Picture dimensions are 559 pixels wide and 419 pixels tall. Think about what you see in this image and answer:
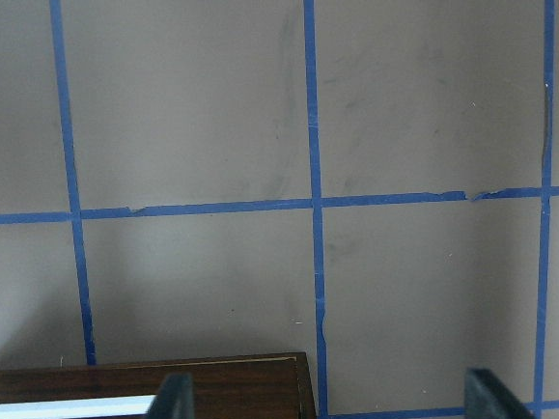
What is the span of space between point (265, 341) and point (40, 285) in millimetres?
242

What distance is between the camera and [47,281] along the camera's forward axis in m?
0.47

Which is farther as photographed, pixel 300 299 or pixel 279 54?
pixel 300 299

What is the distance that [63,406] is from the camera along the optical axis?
308 mm

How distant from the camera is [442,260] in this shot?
1.532 feet

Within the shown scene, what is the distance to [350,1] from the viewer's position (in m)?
0.43

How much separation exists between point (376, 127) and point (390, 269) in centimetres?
14.9

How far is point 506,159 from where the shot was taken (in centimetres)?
45.4

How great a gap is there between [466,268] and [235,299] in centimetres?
24.8

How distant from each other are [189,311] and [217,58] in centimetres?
26.0

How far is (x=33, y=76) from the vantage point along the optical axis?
445 mm

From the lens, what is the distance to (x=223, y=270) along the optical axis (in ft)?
1.53

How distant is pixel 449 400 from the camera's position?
0.49 meters

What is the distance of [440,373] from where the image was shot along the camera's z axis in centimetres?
48.2

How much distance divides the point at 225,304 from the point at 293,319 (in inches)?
2.92

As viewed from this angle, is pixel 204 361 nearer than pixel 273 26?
No

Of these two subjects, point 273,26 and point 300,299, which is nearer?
point 273,26

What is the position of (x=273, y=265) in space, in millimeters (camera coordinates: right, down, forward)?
(-6, 58, 467)

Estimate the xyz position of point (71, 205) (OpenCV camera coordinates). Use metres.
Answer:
(-0.210, -0.004, 0.460)

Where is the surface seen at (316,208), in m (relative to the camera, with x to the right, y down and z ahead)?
(0.038, -0.001, 0.460)

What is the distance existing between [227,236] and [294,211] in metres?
0.07
